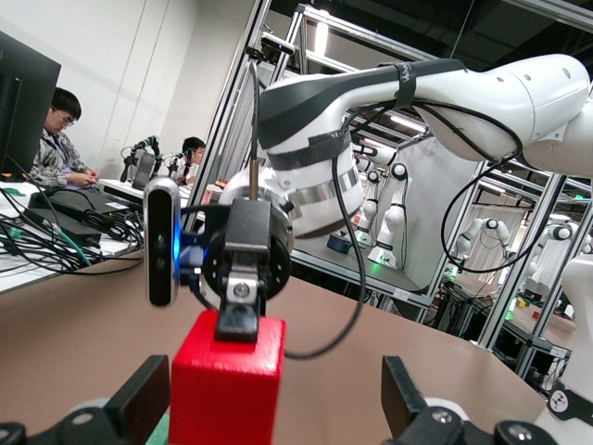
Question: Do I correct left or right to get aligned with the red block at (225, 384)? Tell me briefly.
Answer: Compared with the jaws, the red block at (225, 384) is off to the left.

